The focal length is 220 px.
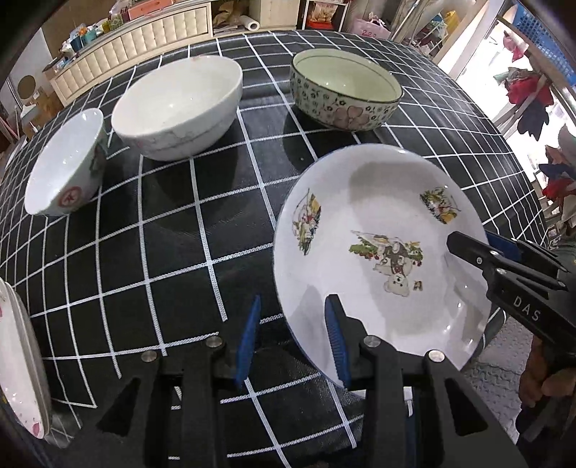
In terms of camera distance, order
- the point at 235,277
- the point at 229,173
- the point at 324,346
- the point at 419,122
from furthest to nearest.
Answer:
1. the point at 419,122
2. the point at 229,173
3. the point at 235,277
4. the point at 324,346

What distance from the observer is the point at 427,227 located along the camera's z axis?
151 mm

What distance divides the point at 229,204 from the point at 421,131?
0.23m

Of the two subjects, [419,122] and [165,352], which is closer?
[165,352]

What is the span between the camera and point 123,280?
0.402 ft

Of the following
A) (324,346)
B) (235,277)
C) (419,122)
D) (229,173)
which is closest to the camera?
(324,346)

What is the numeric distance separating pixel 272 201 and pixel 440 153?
0.20 meters

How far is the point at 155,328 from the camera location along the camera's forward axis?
11.6 cm

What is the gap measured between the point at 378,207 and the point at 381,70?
0.14 meters

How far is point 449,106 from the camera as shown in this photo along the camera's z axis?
9.63 inches

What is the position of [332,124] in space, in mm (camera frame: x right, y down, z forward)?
(33, -94, 157)

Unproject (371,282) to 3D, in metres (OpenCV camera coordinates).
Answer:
(0.053, 0.027, 0.136)

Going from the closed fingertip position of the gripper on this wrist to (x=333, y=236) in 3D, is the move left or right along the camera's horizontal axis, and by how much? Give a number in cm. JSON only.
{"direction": "right", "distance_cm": 2.7}

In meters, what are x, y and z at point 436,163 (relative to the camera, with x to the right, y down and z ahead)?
(0.156, -0.084, 0.188)

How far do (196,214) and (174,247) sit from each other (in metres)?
0.03

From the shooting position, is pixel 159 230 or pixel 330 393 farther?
pixel 159 230

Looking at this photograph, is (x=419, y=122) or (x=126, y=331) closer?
(x=126, y=331)

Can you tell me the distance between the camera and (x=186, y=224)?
14.1 cm

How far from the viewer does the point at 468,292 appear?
0.13m

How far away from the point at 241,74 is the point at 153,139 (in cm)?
7.5

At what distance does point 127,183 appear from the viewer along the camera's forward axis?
0.477 feet

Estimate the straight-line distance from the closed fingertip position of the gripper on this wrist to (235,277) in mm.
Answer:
36

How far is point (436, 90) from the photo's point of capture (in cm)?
25.8

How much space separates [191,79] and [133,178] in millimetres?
101

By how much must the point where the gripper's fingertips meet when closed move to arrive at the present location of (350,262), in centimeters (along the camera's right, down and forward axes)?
(3.8, -2.1, 0.7)

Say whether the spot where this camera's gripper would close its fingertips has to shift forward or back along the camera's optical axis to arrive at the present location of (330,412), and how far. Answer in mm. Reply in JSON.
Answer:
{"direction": "back", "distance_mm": 20}

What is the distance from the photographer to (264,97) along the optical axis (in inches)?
7.43
